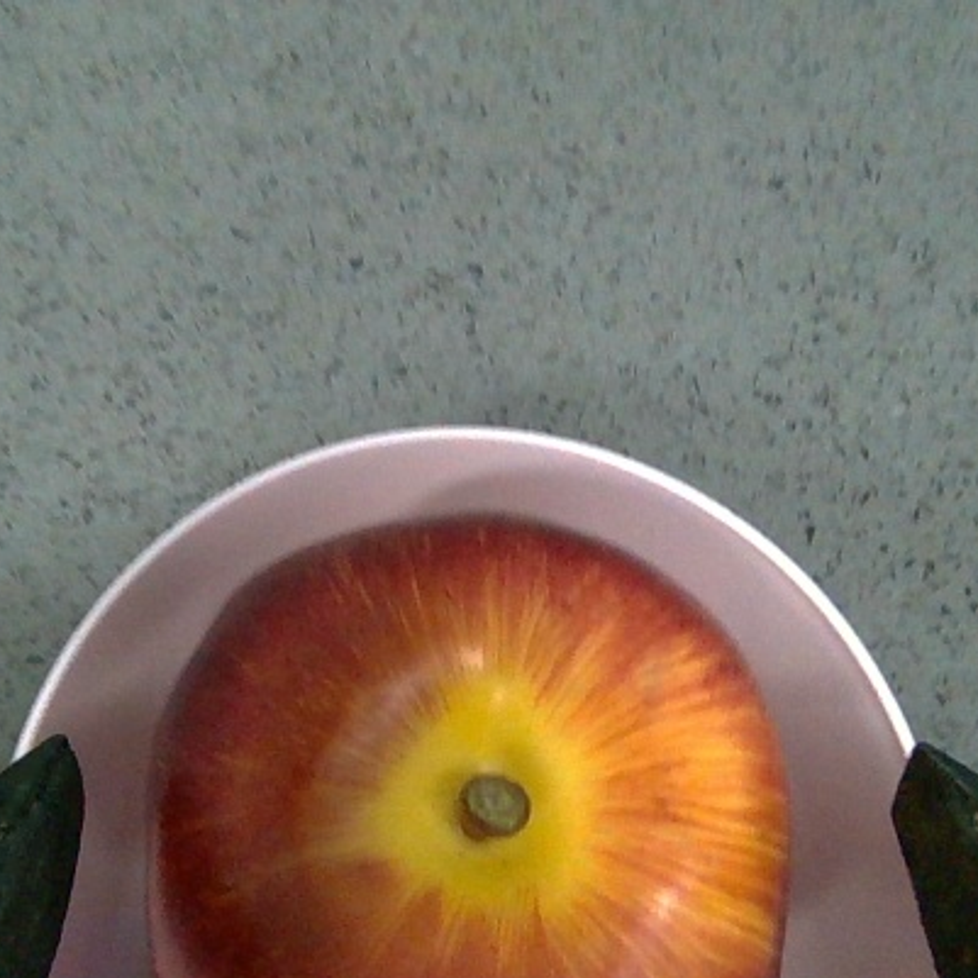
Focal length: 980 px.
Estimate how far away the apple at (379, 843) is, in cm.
9.6
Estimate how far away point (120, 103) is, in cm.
20.8
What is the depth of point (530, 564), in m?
0.10
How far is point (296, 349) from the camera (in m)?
0.19
